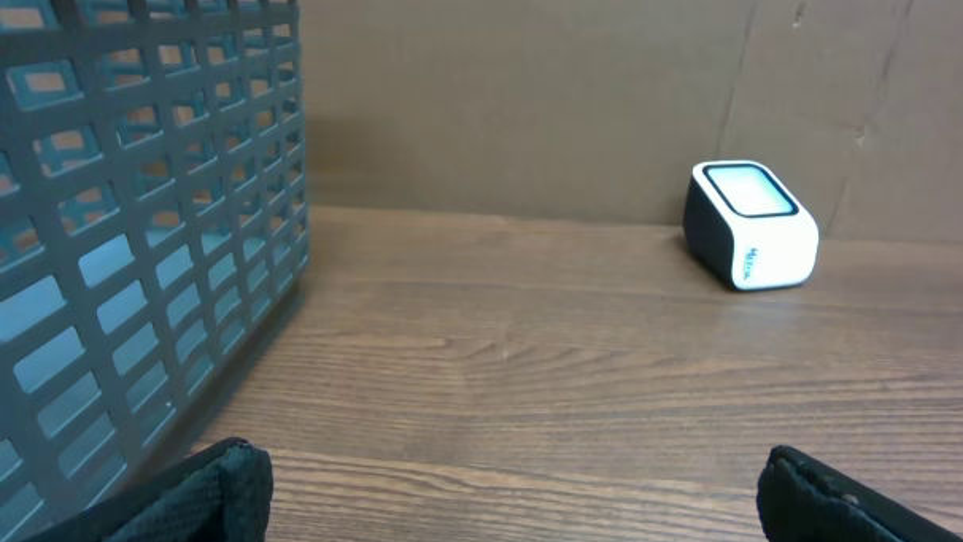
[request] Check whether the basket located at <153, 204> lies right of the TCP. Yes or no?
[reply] no
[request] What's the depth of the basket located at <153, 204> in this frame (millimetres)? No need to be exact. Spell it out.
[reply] two hundred thirty-two millimetres
